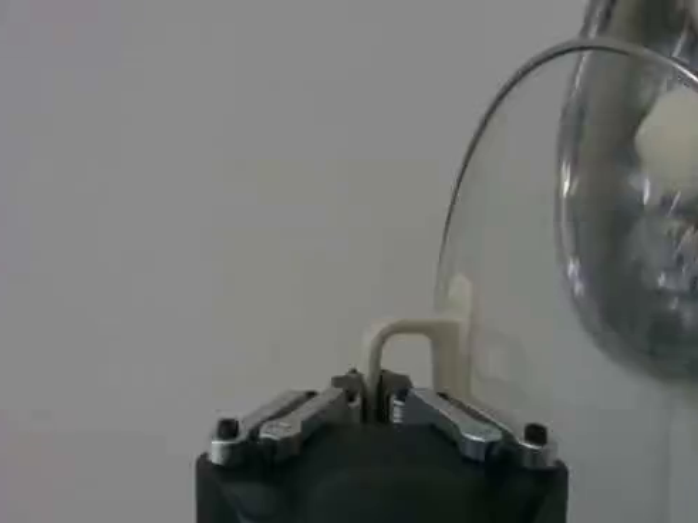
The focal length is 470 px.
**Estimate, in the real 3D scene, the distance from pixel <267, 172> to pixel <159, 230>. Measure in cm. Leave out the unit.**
13.5

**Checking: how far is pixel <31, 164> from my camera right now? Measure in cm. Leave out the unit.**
50.4

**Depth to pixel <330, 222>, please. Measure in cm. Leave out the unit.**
53.5

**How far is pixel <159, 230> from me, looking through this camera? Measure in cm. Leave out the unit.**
51.1

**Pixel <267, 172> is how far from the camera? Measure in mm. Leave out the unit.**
536

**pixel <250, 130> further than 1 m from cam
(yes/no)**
no

